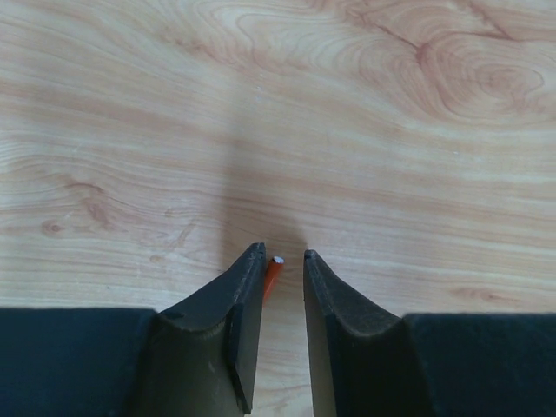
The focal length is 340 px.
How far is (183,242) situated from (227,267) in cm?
2.2

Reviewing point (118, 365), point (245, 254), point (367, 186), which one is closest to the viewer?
point (118, 365)

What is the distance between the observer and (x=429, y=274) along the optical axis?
0.161 m

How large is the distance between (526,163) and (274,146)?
122 millimetres

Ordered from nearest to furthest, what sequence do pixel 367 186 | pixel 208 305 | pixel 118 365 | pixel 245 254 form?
pixel 118 365 → pixel 208 305 → pixel 245 254 → pixel 367 186

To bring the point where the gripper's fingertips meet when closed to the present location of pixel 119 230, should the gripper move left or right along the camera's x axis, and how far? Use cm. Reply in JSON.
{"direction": "left", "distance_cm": 7.0}

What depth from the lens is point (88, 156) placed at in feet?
0.464

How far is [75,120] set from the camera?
0.458 ft

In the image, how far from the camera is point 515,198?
162 mm

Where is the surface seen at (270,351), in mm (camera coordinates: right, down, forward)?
(-6, 65, 157)

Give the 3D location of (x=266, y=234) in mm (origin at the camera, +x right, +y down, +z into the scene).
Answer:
(-8, 10, 152)

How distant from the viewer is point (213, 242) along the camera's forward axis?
15.0 cm

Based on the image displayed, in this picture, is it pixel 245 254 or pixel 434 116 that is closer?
pixel 245 254

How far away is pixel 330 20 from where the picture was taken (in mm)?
146

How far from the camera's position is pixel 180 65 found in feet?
0.465

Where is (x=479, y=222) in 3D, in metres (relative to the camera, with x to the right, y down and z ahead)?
(0.094, 0.005, 0.162)

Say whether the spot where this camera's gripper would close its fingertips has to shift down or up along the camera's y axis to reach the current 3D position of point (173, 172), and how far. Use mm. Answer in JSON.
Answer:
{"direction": "up", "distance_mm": 35}

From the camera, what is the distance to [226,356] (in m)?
0.063

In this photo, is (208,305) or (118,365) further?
(208,305)

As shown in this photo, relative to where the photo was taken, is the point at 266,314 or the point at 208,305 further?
the point at 266,314

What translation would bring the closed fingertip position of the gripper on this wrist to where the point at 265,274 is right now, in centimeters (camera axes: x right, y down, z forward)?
(-0.7, 0.9, 0.2)

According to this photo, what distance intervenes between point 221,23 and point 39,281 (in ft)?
0.441

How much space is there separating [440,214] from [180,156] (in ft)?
0.400

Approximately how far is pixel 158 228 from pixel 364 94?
108 millimetres

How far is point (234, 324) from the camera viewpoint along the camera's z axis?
7.2 cm

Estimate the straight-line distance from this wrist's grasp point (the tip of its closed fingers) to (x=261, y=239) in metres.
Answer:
0.011

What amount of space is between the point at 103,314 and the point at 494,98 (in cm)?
18.1
